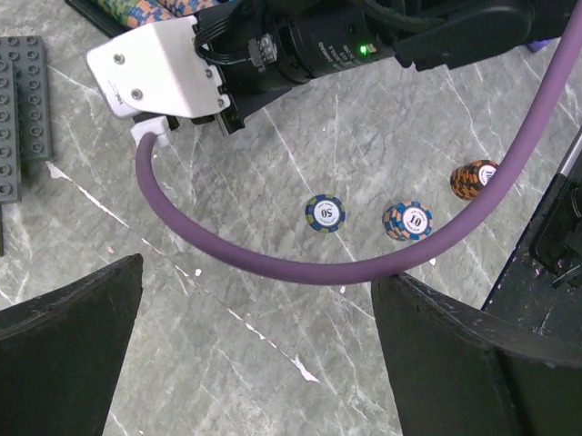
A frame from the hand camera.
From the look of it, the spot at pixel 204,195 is 38 centimetres from the camera.
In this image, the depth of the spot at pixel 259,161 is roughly 40 centimetres.
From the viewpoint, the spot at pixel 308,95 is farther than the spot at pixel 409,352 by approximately 33 centimetres.
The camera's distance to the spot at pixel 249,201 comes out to 39 centimetres.
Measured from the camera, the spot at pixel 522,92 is 51 centimetres away.
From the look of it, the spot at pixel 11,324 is 8 centimetres from the camera.
